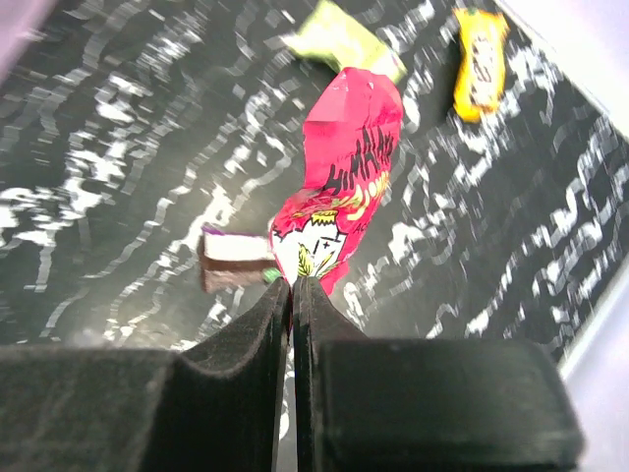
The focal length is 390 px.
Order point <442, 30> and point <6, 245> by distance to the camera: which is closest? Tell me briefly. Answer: Point <6, 245>, I think.
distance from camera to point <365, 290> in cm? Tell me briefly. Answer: About 39.1 cm from the camera.
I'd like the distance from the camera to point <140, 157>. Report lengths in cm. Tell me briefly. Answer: Around 35.3 cm.
